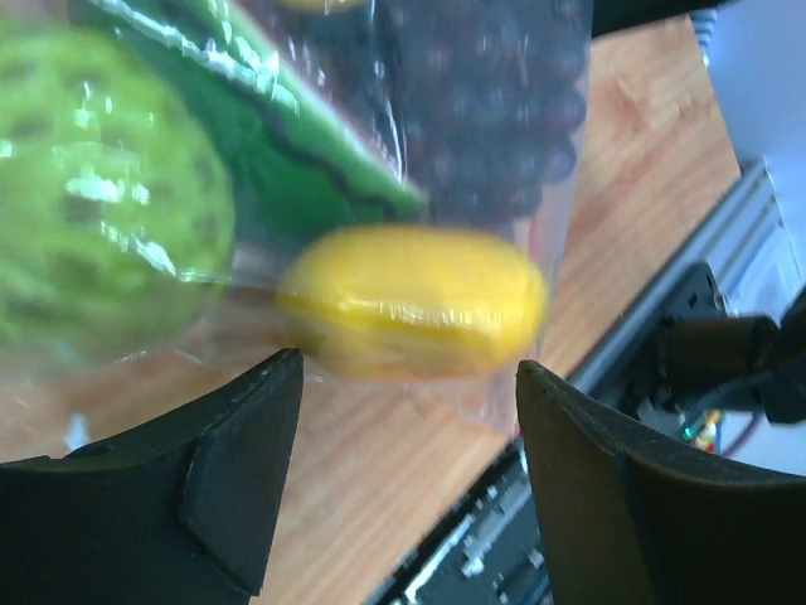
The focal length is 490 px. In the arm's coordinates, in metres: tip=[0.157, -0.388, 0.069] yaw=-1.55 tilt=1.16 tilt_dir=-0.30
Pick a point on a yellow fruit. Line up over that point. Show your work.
Yellow fruit: at (396, 303)
Spot straight below the gripper: (408, 368)
Gap right in the image ≈ -0.016 m
Gap up in the image ≈ 0.016 m
Image right, in the arm's axes = (cos(yaw), sin(yaw)) = (cos(-1.55), sin(-1.55)) = (0.021, -1.000)
Image up, in the arm's axes = (-sin(yaw), cos(yaw)) = (1.000, 0.021)
Move = gap right × image right + gap up × image up = -0.016 × (0.021, -1.000) + 0.016 × (1.000, 0.021) = (0.016, 0.016) m
Goal = tip + move = (0.157, -0.388) + (0.016, 0.016) = (0.173, -0.372) m
Length of the move = √(0.016² + 0.016²) = 0.023 m
Lined up already (within 0.02 m)? 0.023 ≥ 0.02, so no
